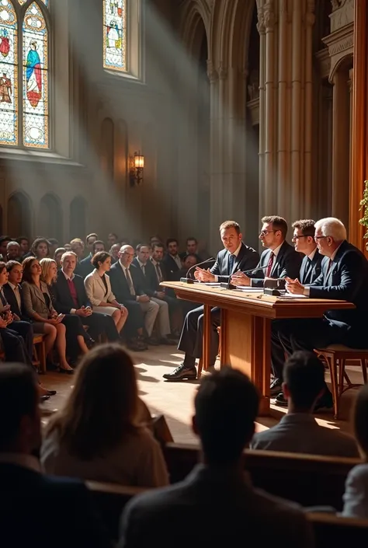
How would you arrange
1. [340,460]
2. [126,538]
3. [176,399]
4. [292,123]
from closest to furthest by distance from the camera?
[126,538], [340,460], [176,399], [292,123]

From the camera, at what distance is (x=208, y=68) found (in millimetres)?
14422

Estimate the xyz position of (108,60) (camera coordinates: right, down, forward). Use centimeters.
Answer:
(-174, -490, 1525)

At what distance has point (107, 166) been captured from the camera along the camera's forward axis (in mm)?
14836

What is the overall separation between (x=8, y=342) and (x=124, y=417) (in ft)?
14.3

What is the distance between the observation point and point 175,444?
225 centimetres

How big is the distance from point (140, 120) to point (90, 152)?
5.27 feet

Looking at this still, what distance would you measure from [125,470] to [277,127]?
1046 cm

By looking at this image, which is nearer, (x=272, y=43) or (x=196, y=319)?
(x=196, y=319)

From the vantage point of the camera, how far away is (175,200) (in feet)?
52.4

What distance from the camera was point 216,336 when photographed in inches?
263

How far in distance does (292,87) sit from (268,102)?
49 cm

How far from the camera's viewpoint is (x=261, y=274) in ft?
22.3

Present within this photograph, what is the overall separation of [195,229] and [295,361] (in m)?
13.4

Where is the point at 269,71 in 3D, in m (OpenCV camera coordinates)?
(1.51, -3.56, 11.69)

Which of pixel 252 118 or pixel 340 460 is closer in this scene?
pixel 340 460

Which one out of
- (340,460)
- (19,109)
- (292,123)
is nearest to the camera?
(340,460)

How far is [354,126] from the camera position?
767 cm

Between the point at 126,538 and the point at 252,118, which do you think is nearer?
the point at 126,538

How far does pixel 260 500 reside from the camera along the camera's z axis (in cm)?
129

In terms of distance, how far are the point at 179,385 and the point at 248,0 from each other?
9.95 m

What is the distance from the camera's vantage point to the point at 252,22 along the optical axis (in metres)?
15.0

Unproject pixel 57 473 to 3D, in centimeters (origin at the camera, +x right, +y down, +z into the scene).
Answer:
(-39, 61, 205)
